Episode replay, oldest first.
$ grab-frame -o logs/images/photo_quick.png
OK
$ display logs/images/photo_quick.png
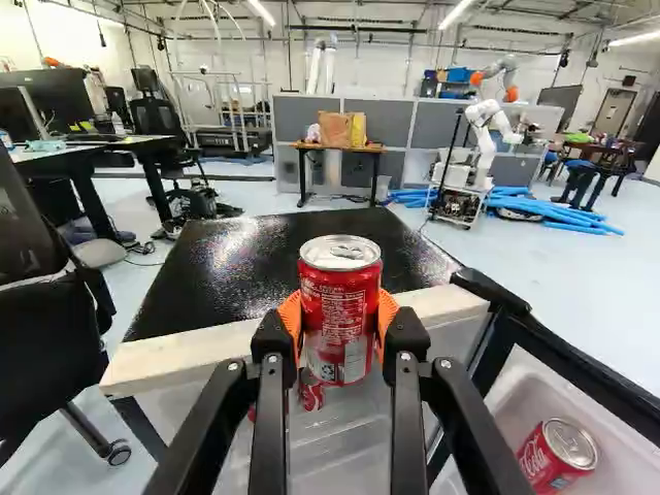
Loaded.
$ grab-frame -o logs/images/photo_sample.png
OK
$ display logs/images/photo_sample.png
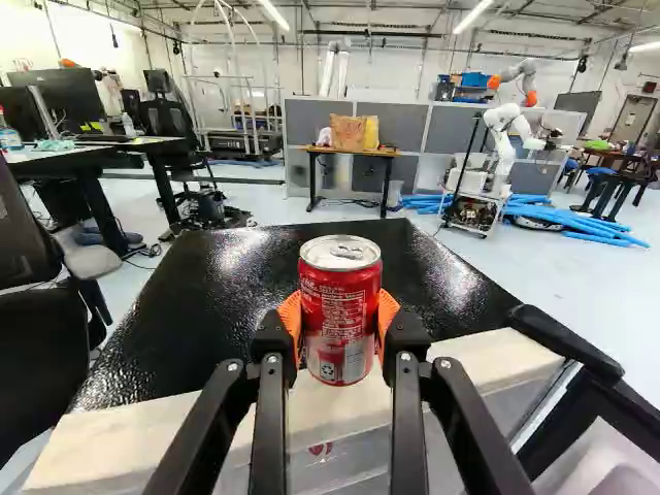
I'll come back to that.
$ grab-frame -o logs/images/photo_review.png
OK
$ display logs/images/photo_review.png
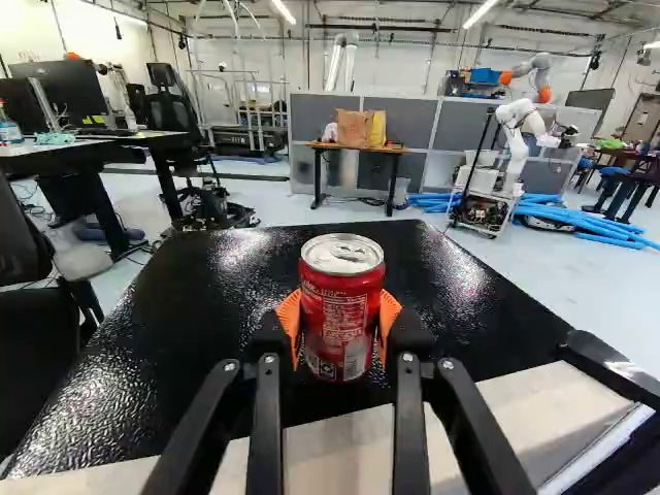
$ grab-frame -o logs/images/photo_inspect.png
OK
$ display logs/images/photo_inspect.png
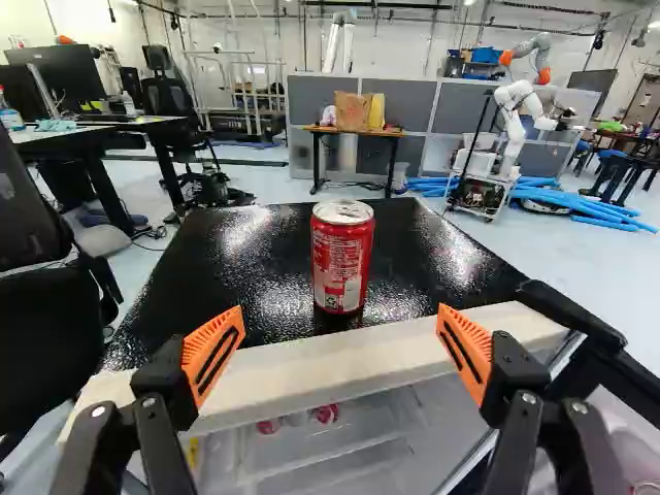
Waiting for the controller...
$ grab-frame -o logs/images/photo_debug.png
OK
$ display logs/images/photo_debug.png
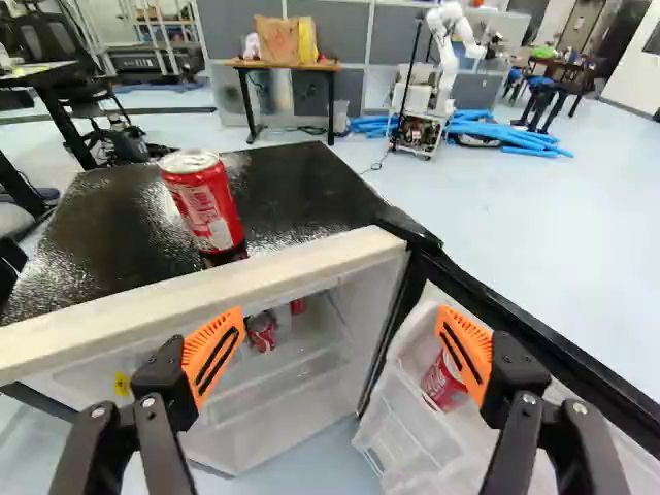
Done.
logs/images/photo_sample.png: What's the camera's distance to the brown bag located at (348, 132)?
2.428 metres
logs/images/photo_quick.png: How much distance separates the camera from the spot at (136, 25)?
5.489 metres
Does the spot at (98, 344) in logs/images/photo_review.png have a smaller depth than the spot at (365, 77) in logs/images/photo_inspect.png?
Yes
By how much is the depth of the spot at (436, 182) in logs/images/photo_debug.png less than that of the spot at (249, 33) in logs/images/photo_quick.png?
3.402 metres
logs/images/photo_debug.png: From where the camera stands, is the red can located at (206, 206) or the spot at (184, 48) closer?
The red can located at (206, 206)
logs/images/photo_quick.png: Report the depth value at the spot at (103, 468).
0.765 metres
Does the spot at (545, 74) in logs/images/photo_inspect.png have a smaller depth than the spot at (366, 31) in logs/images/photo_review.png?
Yes
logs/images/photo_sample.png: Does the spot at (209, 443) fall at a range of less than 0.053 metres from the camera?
No
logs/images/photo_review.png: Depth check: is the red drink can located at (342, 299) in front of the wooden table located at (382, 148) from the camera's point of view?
Yes
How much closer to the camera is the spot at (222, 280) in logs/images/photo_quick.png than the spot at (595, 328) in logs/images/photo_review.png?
1.062 metres
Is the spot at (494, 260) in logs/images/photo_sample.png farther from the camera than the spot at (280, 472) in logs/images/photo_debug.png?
Yes
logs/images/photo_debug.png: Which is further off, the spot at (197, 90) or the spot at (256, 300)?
The spot at (197, 90)
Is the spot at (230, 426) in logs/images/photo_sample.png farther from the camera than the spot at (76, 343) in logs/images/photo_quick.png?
No
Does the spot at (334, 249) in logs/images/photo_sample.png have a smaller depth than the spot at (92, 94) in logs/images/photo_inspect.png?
Yes
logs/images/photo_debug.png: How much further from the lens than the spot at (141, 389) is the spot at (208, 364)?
0.034 metres
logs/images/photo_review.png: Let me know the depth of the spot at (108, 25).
4.899 metres
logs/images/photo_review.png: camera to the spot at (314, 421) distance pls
0.169 metres
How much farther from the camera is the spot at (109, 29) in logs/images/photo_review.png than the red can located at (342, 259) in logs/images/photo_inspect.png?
4.694 metres
